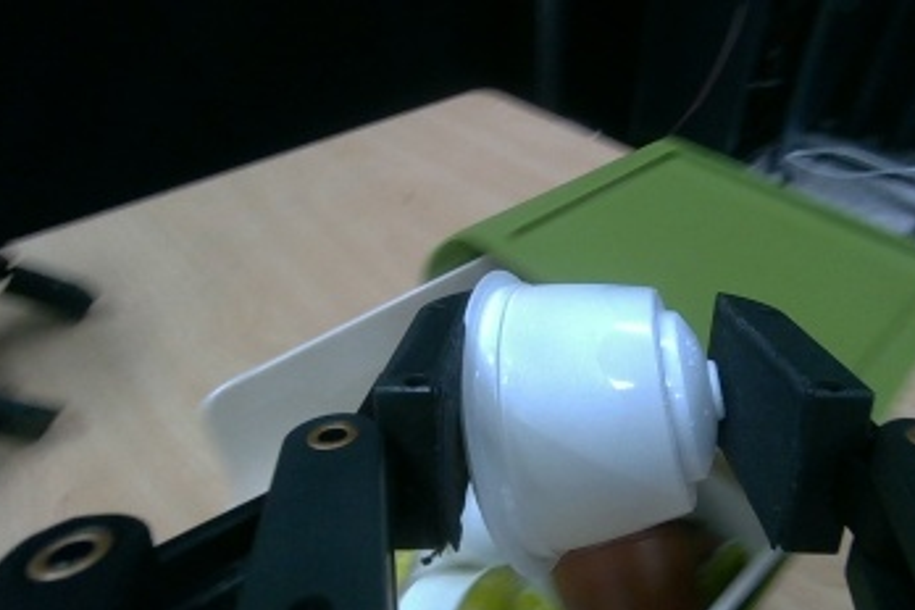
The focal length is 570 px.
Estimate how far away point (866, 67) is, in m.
1.915
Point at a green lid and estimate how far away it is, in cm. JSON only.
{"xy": [719, 237], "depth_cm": 22.0}
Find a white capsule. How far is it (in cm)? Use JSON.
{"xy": [579, 406], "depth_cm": 8.3}
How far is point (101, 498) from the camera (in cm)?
26.3
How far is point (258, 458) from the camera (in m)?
0.188
